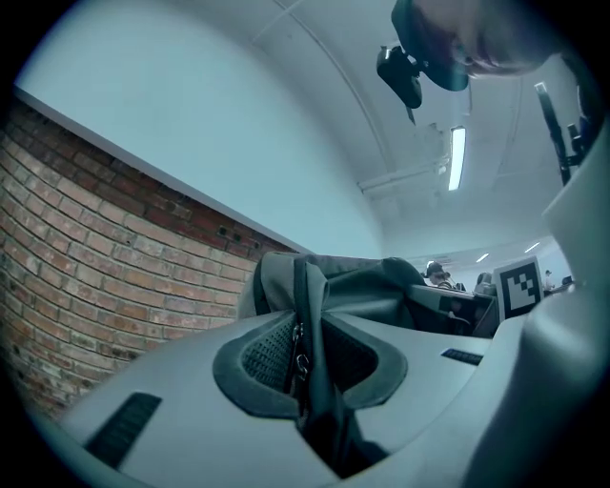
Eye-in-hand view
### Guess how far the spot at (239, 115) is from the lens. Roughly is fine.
Roughly 0.58m

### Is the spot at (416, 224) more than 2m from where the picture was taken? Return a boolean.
True

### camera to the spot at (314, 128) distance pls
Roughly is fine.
Roughly 1.20m

